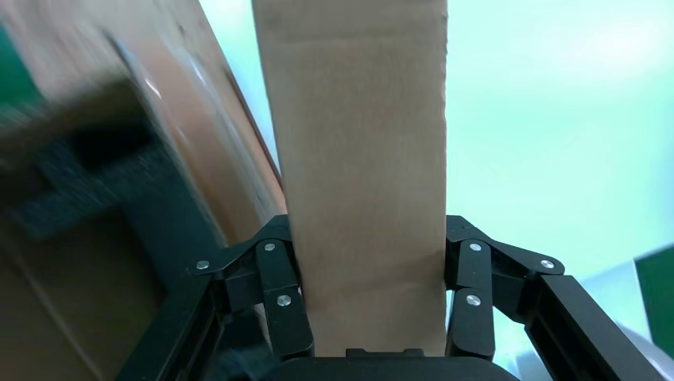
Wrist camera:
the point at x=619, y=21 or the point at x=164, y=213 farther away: point at x=164, y=213
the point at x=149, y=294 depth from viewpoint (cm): 50.5
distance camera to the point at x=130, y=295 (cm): 48.0
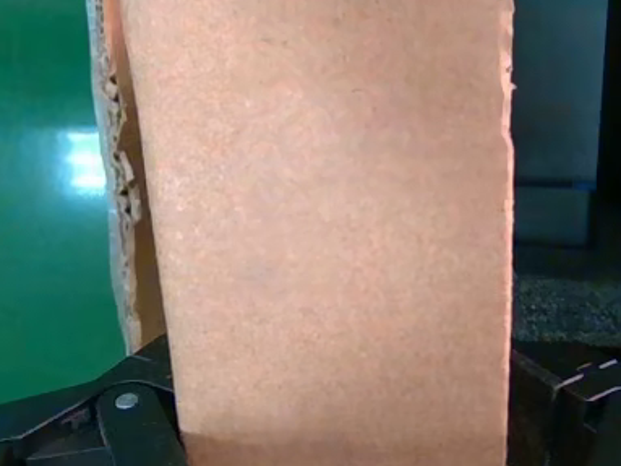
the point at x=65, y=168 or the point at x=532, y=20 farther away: point at x=65, y=168
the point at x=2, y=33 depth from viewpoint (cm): 124.2
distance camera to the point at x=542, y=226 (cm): 48.4
